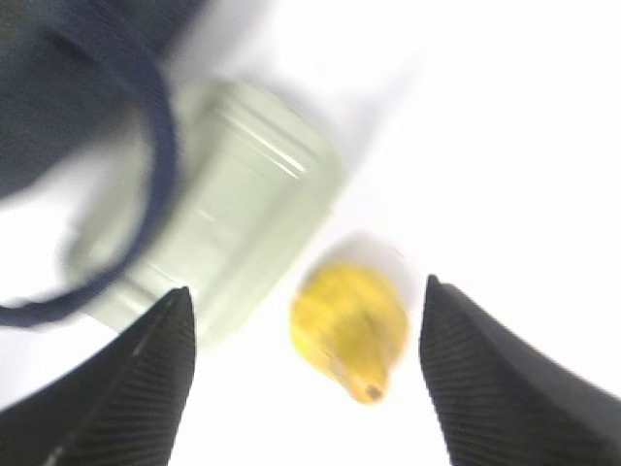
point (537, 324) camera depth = 31.6cm
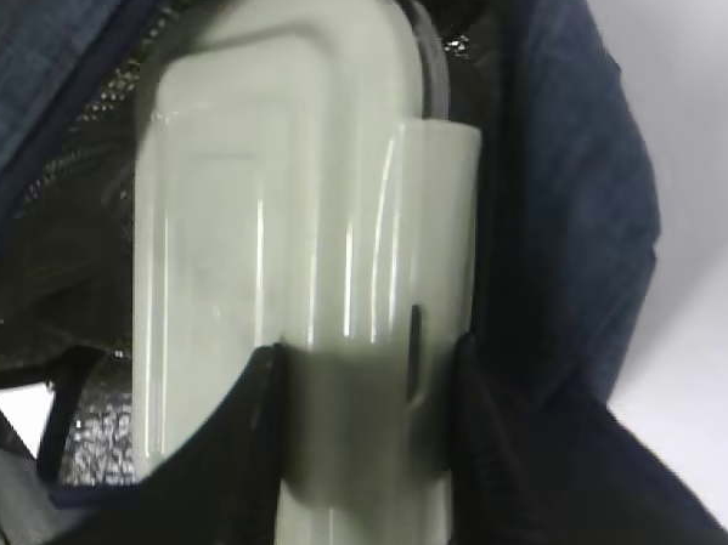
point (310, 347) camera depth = 11.1cm
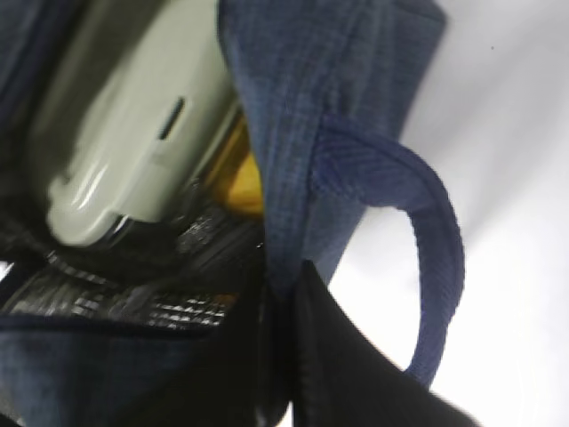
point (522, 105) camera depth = 25.1cm
